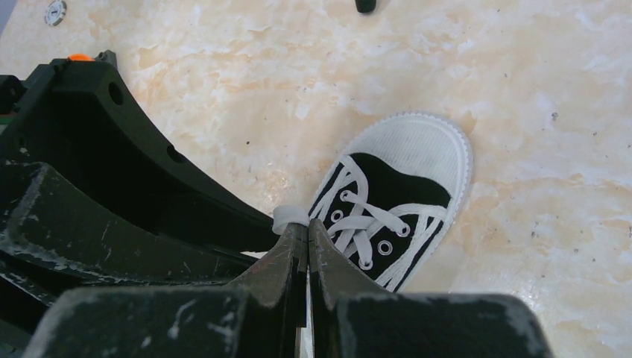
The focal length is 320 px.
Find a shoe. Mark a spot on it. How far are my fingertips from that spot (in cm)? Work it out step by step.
Where the fingertips would meet: pixel (307, 225), depth ≈ 14.9 cm
Shoe: pixel (396, 183), depth ≈ 20.7 cm
Forward = object depth − fingertip depth = 20.7 − 14.9 = 5.8 cm
Right of the fingertips ≈ 5.5 cm
Down from the fingertips ≈ -1.9 cm
Straight-line distance = √(forward² + right² + down²) = √(5.8² + 5.5² + (-1.9)²) = 8.2 cm
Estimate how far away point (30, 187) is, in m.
0.073
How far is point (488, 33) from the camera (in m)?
0.246
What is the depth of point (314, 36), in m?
0.300
